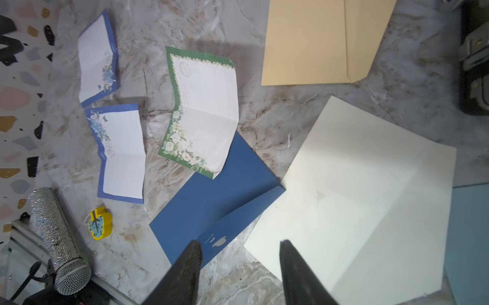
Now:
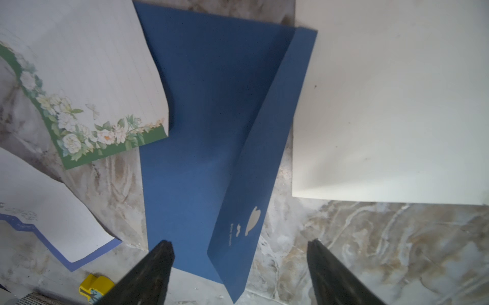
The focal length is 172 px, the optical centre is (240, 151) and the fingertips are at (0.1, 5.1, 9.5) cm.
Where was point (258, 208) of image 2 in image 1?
[226, 238]
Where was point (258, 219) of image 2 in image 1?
[222, 244]
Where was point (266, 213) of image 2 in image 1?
[227, 245]
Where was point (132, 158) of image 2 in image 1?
[188, 172]
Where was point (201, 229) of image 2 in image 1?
[190, 229]
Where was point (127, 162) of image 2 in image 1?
[184, 172]
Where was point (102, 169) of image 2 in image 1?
[170, 165]
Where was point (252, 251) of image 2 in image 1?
[207, 261]
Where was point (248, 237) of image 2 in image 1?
[212, 248]
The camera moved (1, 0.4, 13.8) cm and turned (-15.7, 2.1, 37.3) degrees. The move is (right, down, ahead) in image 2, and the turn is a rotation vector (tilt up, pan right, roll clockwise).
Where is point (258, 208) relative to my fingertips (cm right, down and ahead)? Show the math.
Match in image 1: (226, 238)
Lens distortion: small
Without the rotation = (226, 238) rotated by (15.7, -2.1, -37.3) degrees = (258, 181)
Disparity in y = 181 - 208 = -27 px
Pixels from centre = 181 - 151 = 30 px
Depth = (focal length × move down - pixels from centre × move ahead) / disparity = (172 × 0.4 - 30 × 13.8) / (-27) = (68.8 - 414) / (-27) = -345.2 / (-27) = 12.8 cm
Right of the camera ≈ 1.3 cm
Down from the camera ≈ 4.0 cm
Offset = (right, down, depth) - fingertips = (1.3, 4.0, 12.8) - (0.1, 5.1, 9.5) = (1.2, -1.1, 3.3) cm
Between the fingers? no
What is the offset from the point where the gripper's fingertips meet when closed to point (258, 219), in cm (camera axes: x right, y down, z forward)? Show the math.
Match in image 1: (222, 244)
Lens distortion: small, but non-square pixels can throw off triangulation
Depth by eye ≈ 13.0 cm
Right of the camera ≈ 1.4 cm
Down from the camera ≈ 4.9 cm
Offset = (right, down, depth) - fingertips = (1.4, 4.9, 13.0) - (0.1, 5.1, 9.5) = (1.3, -0.2, 3.5) cm
Between the fingers? no
